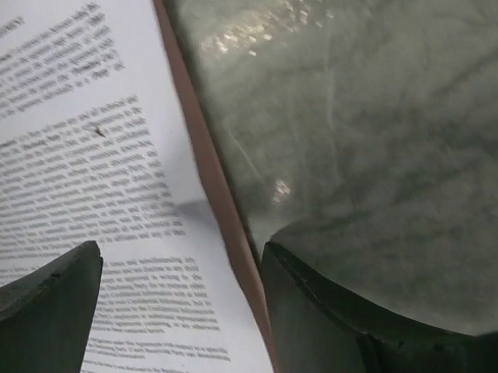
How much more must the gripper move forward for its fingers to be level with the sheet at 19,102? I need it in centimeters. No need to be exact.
7 centimeters.

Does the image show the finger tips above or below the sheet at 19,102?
Below.

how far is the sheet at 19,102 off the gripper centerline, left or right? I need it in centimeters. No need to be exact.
7 centimeters left.

